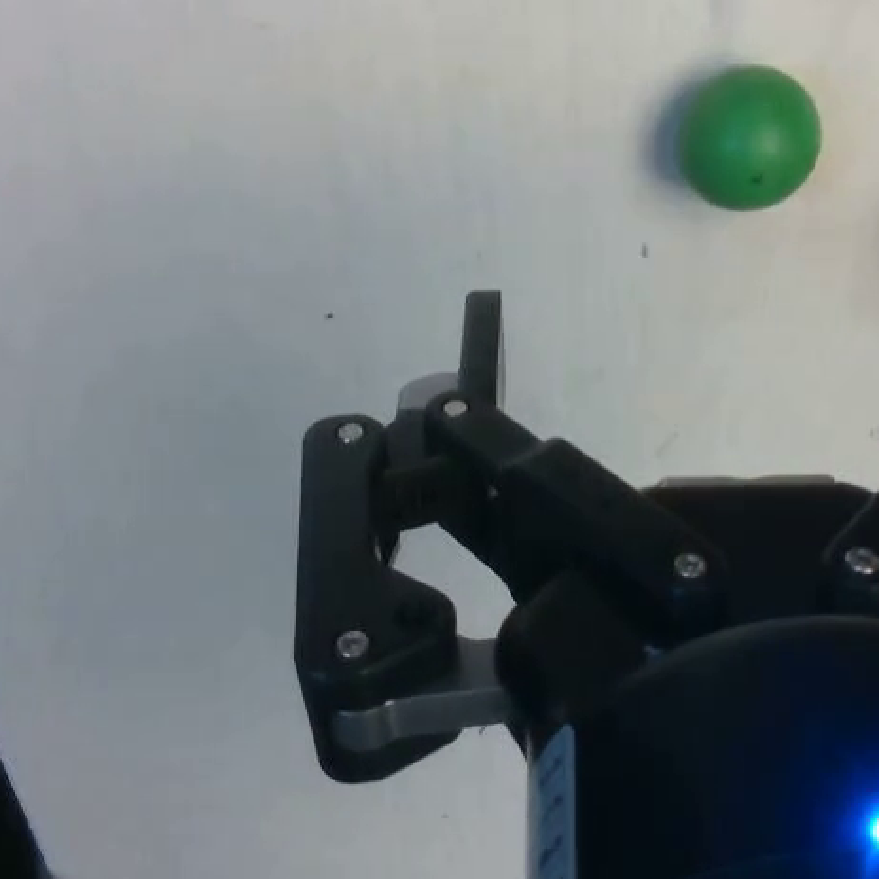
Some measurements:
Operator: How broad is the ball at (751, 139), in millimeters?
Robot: ~43 mm
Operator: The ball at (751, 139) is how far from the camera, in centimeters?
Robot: ~34.4 cm
